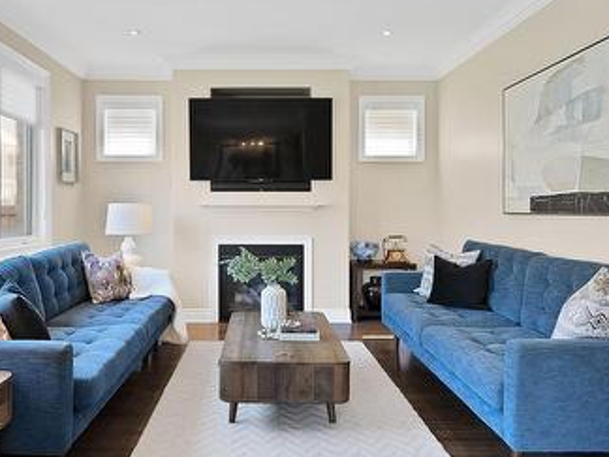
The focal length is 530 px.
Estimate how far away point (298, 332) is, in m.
3.336
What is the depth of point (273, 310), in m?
3.419
